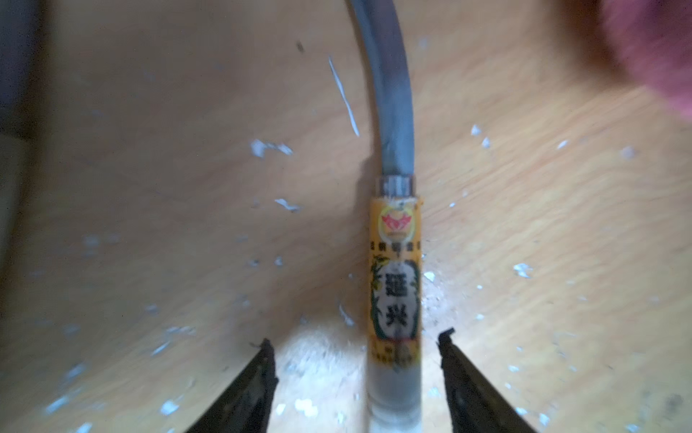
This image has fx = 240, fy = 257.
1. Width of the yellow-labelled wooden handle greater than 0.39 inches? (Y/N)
Y.
